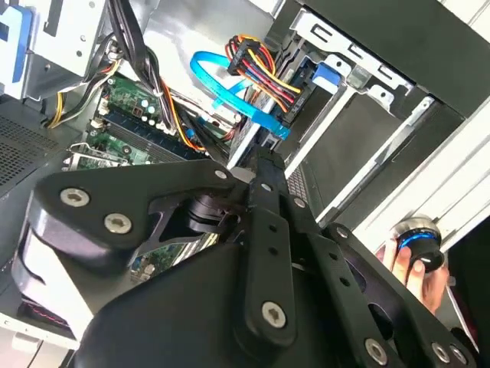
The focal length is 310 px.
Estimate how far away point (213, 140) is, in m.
0.303
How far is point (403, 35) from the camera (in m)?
0.159
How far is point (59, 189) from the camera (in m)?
0.069
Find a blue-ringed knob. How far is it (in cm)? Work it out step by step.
Location: (419, 236)
Edge pixels: (405, 219), (437, 268)
Size in the image = √((437 − 405)² + (268 − 219)²) = 59 px
True size ≈ 7.5 cm
Distance from the camera = focal length × true size / size in the image = 310 × 7.5 / 59 = 39.4 cm
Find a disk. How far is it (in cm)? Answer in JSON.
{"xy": [318, 77], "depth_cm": 18.4}
